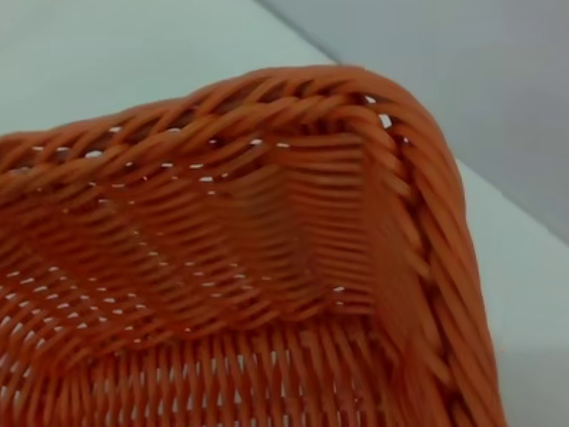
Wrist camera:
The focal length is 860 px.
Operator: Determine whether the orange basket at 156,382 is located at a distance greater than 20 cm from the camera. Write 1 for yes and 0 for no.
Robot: 1
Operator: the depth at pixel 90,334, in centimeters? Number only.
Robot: 36.4
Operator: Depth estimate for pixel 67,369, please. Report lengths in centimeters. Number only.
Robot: 36.7
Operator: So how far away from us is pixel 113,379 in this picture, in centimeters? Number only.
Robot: 36.3
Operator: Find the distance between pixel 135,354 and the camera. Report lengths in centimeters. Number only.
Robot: 37.0
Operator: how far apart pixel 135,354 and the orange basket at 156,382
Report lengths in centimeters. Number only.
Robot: 1.8
